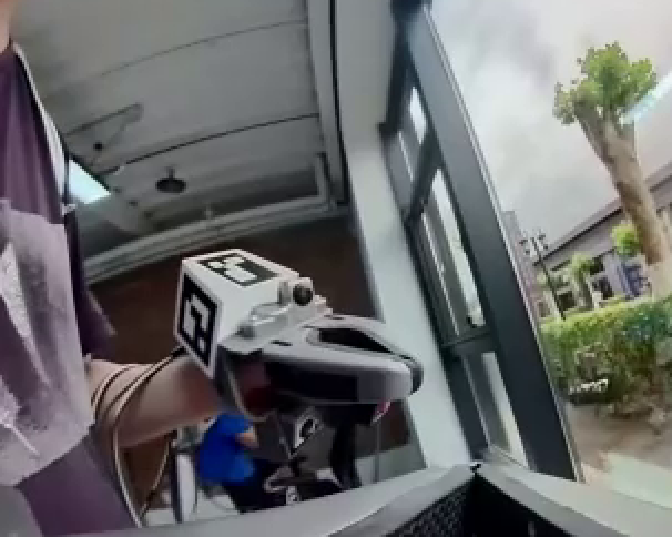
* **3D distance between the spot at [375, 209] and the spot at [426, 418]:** 43.5 in
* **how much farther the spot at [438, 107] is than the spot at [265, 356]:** 28.6 in
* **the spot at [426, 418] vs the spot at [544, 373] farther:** the spot at [426, 418]
